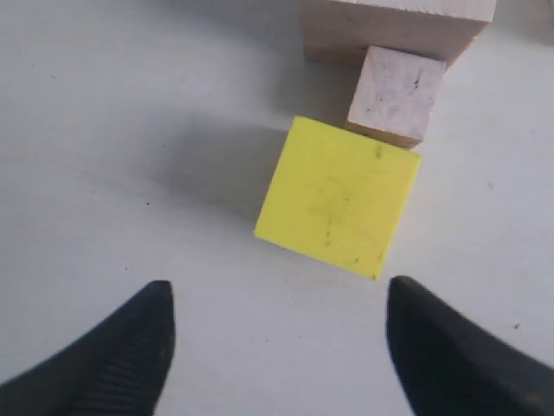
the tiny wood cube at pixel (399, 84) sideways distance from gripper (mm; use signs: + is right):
+61
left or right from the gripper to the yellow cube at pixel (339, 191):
right
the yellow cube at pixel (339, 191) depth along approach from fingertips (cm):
8
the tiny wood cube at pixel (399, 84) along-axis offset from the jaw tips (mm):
115
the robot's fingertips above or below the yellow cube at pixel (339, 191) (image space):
below
